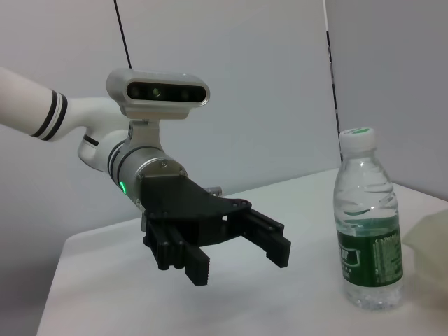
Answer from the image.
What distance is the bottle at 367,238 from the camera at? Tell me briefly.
Looks like 15.8 inches.
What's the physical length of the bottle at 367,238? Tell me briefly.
7.0 inches or so.
